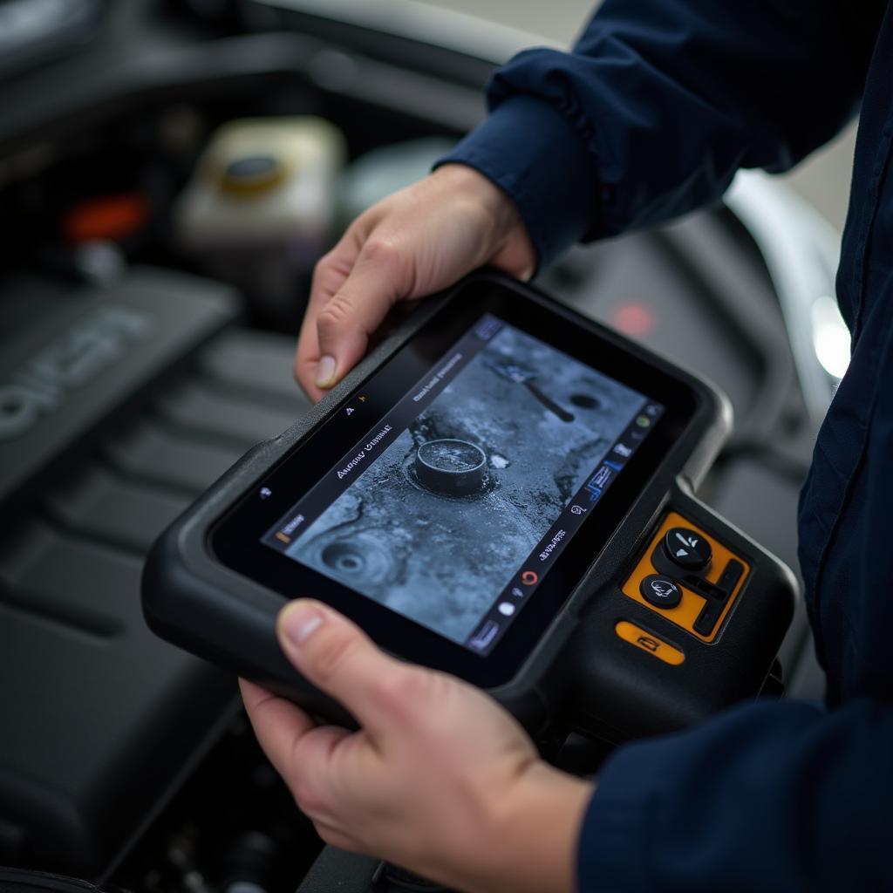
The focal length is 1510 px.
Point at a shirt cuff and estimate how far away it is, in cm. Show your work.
Position in the image: (535, 171)
Edges: (494, 110), (580, 238)
Size in pixels = √((580 − 494)² + (238 − 110)²) = 154 px
Physical size ≈ 7.8 cm
Distance from the camera = focal length × physical size / size in pixels = 1510 × 7.8 / 154 = 76.5 cm
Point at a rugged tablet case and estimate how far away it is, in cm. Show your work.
Position in the image: (567, 640)
Edges: (147, 560), (790, 600)
Size in pixels = √((790 − 147)² + (600 − 560)²) = 644 px
Physical size ≈ 26.0 cm
Distance from the camera = focal length × physical size / size in pixels = 1510 × 26.0 / 644 = 61.0 cm
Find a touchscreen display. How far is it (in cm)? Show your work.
Position in the image: (469, 482)
Edges: (340, 582), (611, 378)
Size in pixels = √((611 − 340)² + (582 − 378)²) = 339 px
Physical size ≈ 14.6 cm
Distance from the camera = focal length × physical size / size in pixels = 1510 × 14.6 / 339 = 65.0 cm
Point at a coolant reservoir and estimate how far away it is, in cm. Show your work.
Position in the image: (263, 202)
Edges: (228, 280), (304, 117)
Size in pixels = √((304 − 228)² + (280 − 117)²) = 180 px
Physical size ≈ 14.2 cm
Distance from the camera = focal length × physical size / size in pixels = 1510 × 14.2 / 180 = 119.1 cm
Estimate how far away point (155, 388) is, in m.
0.940
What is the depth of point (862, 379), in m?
0.603
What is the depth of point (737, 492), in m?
0.896
